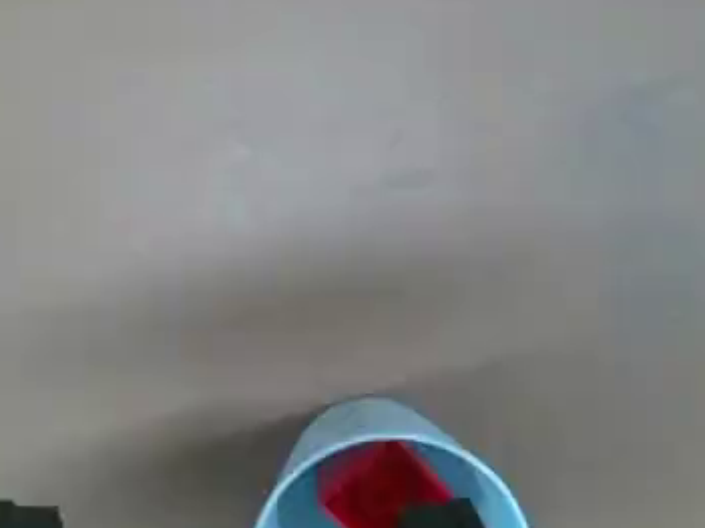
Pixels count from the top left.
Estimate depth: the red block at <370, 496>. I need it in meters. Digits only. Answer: 0.231
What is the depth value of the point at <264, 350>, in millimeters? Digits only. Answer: 285
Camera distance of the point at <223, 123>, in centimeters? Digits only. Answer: 27.9
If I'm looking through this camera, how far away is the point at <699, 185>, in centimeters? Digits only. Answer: 29.3
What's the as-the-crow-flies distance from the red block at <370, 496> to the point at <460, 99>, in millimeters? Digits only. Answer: 143
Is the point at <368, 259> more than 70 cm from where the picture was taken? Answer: No.
